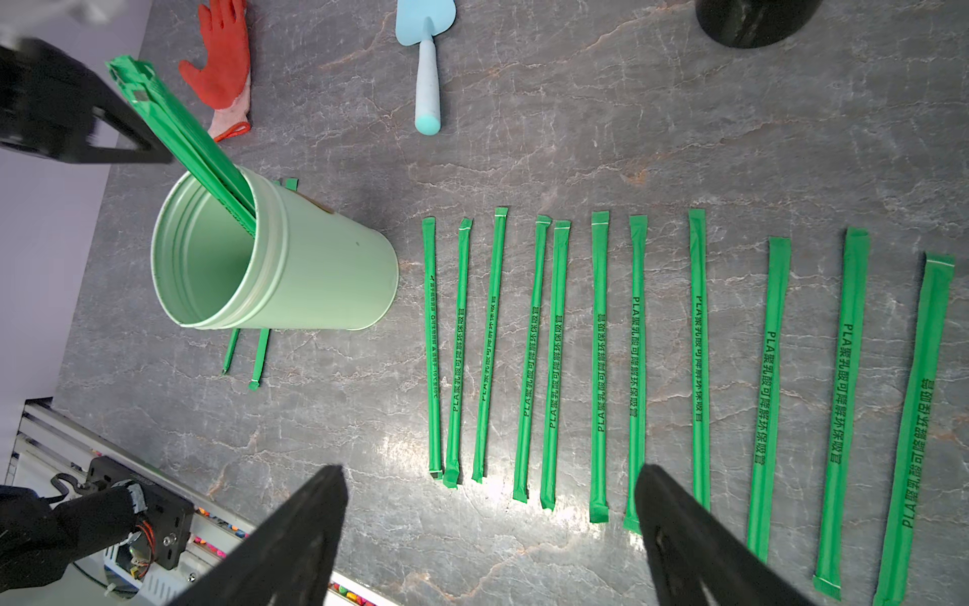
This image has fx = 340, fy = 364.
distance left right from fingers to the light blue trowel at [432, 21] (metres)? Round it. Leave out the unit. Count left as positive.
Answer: 0.06
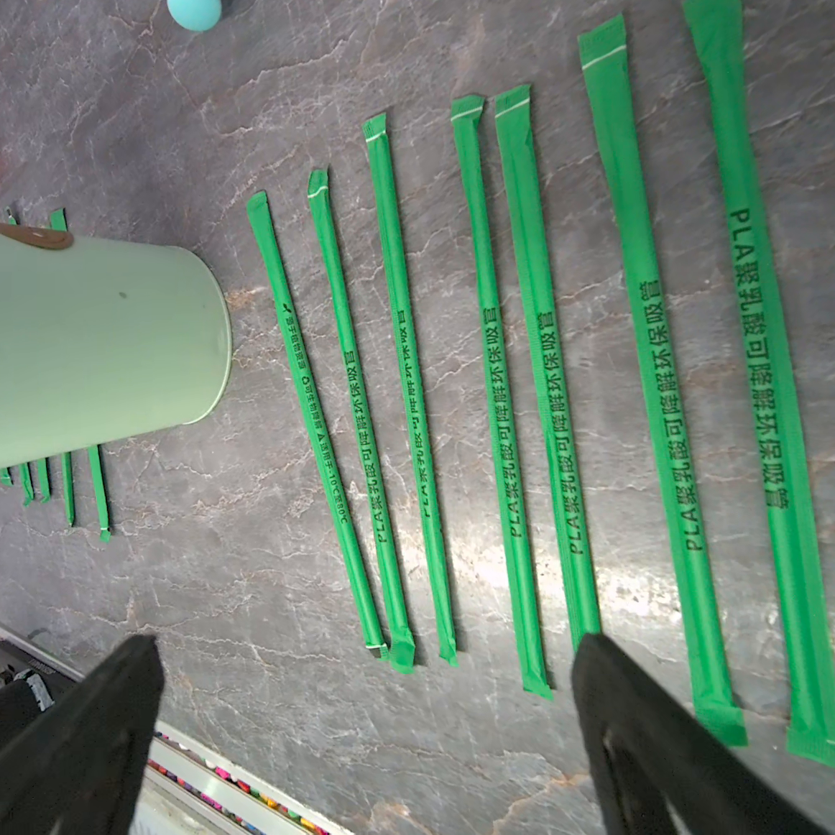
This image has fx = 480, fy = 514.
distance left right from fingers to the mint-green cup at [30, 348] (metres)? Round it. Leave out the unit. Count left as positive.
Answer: 0.14
